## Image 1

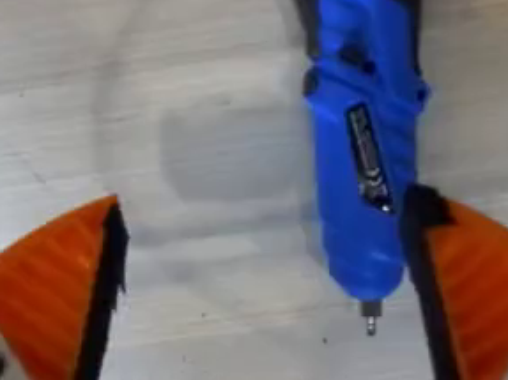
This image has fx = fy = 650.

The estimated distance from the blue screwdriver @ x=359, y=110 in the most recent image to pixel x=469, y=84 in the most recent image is 76 mm.
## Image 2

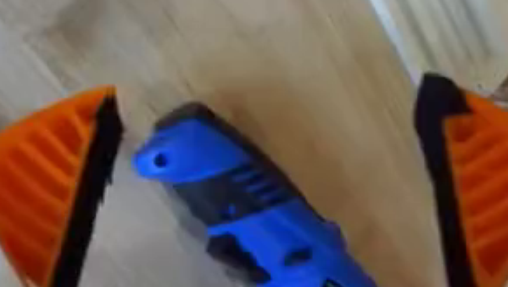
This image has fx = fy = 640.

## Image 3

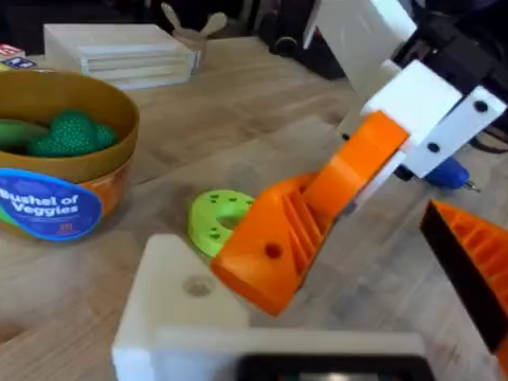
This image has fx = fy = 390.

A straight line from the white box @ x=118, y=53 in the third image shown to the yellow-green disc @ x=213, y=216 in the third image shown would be 320 mm long.
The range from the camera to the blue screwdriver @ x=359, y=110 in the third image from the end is 281 mm.
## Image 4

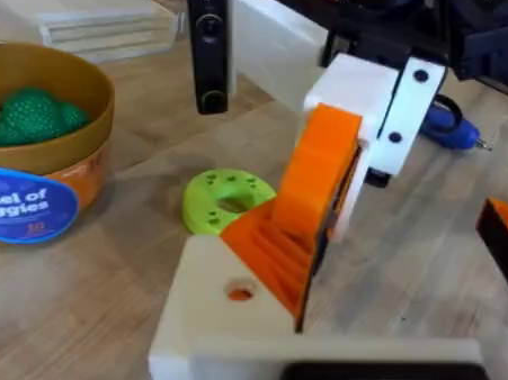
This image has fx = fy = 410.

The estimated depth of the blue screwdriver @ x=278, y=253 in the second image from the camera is 303 mm.
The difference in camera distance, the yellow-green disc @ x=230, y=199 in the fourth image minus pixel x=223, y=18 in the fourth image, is 95 mm.
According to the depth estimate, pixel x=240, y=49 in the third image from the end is 337 mm from the camera.
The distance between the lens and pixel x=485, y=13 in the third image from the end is 377 mm.
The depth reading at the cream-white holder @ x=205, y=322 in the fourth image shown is 99 mm.
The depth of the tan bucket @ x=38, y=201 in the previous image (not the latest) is 281 mm.
